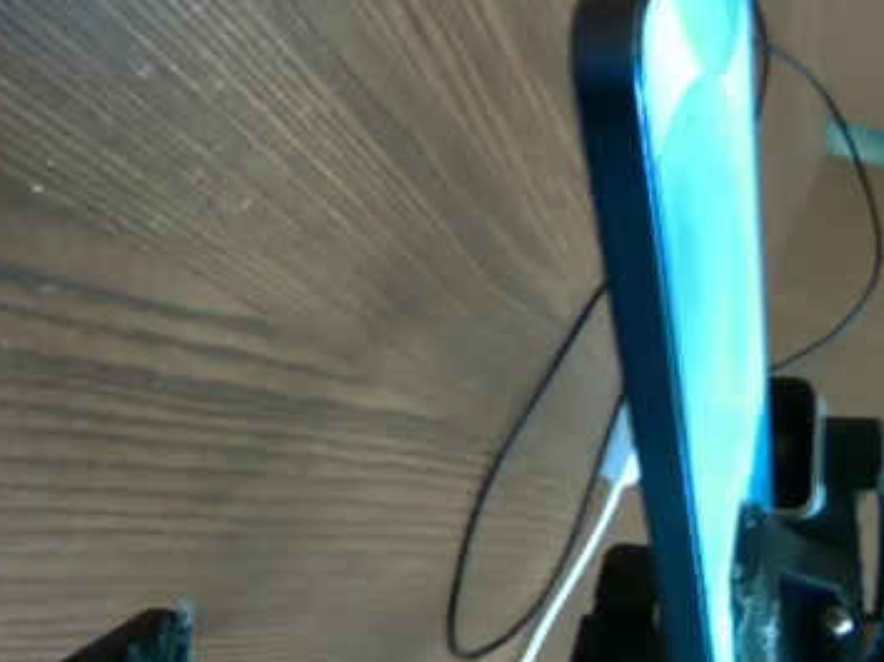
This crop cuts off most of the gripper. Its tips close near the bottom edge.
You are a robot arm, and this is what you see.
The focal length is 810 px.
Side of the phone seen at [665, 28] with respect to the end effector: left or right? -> right
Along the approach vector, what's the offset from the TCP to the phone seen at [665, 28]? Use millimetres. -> 29 millimetres
